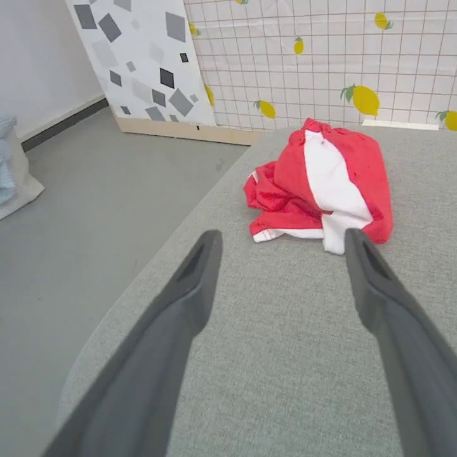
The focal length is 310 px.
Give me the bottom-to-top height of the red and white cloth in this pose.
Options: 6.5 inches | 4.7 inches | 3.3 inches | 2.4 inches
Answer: 2.4 inches
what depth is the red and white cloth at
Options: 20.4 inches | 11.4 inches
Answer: 11.4 inches
